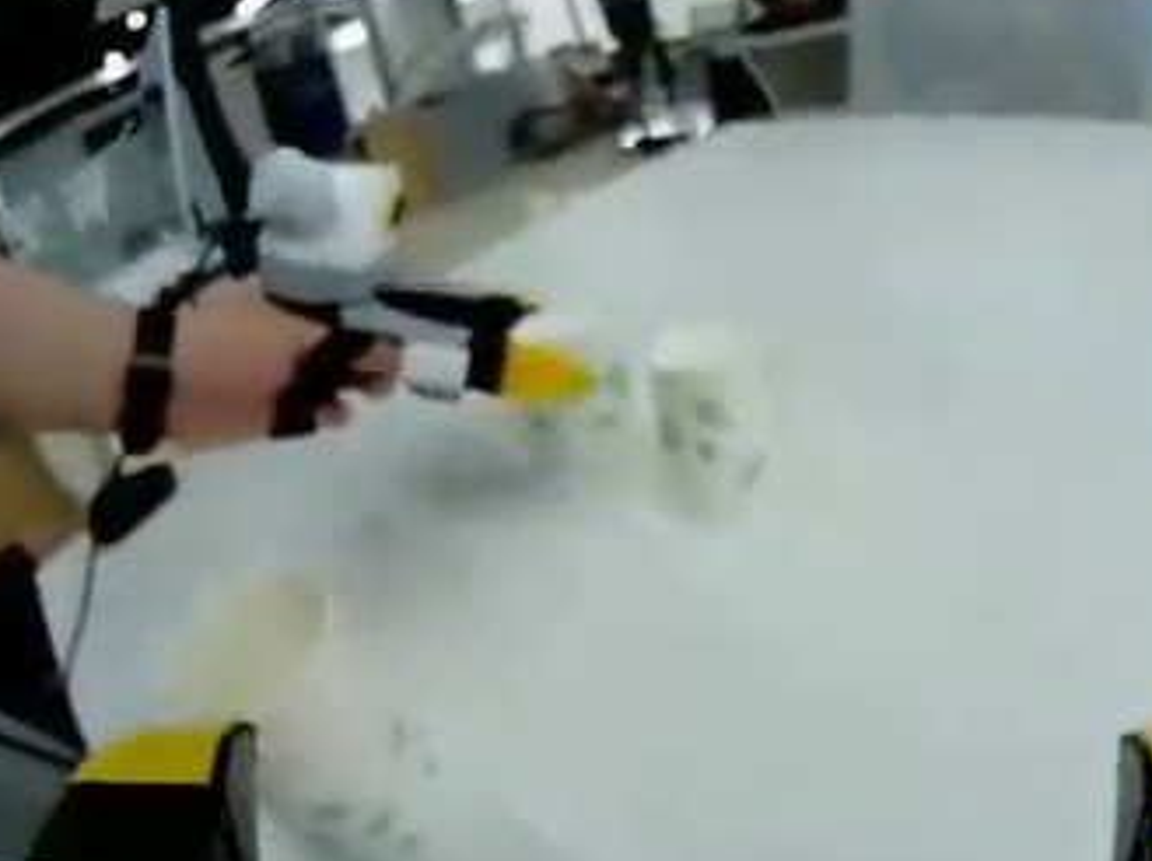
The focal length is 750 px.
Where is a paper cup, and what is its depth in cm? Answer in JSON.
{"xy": [705, 379], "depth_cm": 32.4}
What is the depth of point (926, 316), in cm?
49.0
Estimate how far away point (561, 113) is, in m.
5.110
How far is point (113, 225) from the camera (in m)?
4.363
